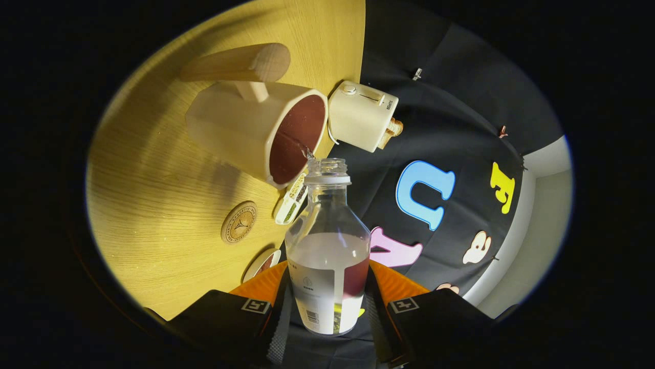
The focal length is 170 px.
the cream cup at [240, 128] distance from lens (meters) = 0.072
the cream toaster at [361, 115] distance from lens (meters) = 0.355
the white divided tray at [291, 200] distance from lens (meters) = 0.393
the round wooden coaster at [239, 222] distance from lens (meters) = 0.222
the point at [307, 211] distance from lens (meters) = 0.108
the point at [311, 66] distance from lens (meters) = 0.211
